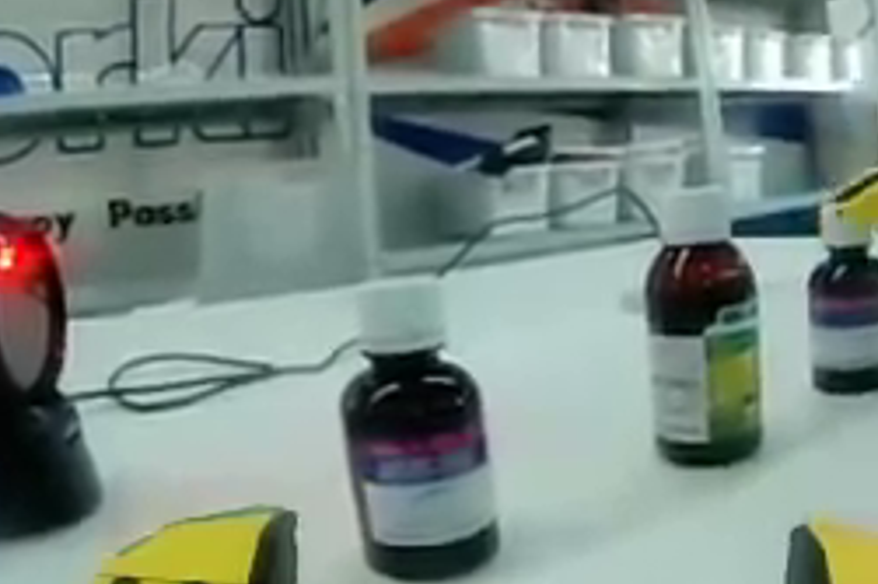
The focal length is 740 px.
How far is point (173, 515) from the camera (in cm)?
27.3
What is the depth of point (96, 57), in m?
2.260
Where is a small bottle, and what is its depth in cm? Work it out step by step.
Position in the image: (418, 466)
Opposite edges: (348, 439), (480, 419)
Span in the image = √((480 - 348)² + (439 - 419)²) = 134 px
Real span ≈ 4.2 cm
Distance from the camera = focal length · real span / span in the image = 740 · 4.2 / 134 = 23.2 cm
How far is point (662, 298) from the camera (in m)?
0.294
